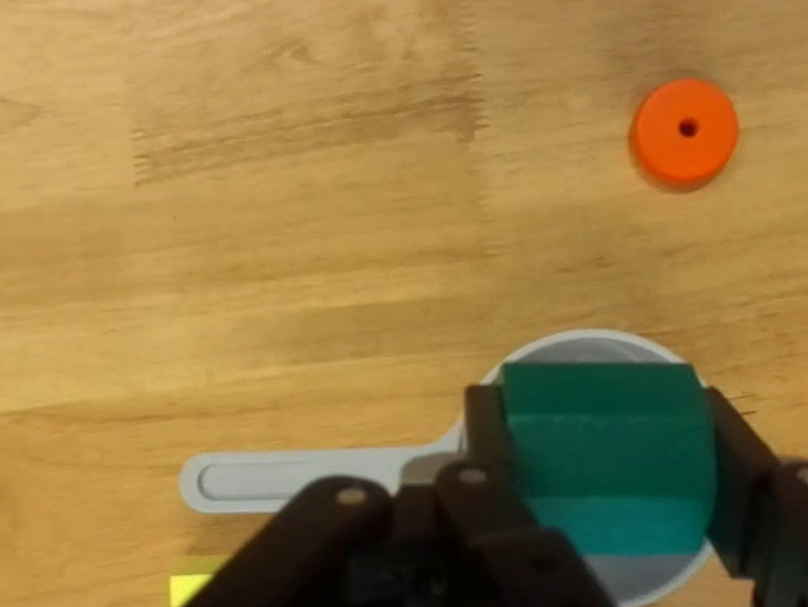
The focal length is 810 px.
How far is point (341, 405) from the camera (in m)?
0.307
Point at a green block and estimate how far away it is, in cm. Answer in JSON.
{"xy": [610, 420], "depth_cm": 15.4}
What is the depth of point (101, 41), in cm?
31.0
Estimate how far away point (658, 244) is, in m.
0.301
